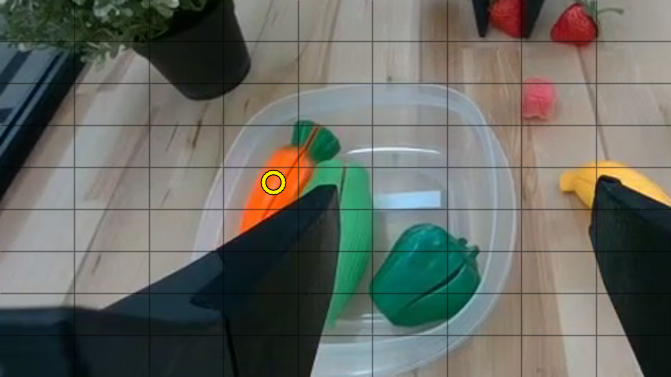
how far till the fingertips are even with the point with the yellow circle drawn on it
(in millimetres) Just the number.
184
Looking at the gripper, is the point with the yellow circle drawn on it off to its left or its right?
left
